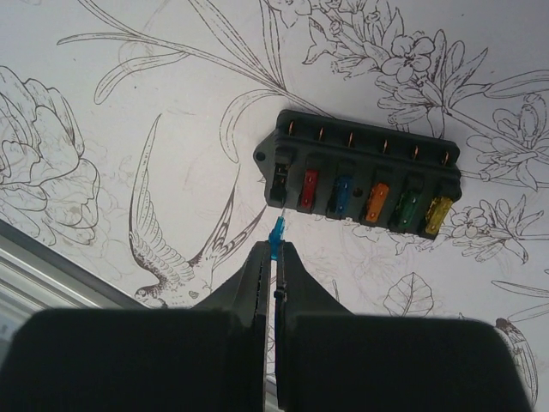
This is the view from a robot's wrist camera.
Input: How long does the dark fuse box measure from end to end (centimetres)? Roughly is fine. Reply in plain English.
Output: The span of the dark fuse box along its longest direction is 11 centimeters.
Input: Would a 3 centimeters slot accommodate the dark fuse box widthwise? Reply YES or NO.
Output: NO
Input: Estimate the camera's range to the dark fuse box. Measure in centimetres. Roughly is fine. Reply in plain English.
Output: In camera coordinates, the dark fuse box has a depth of 16 centimeters.
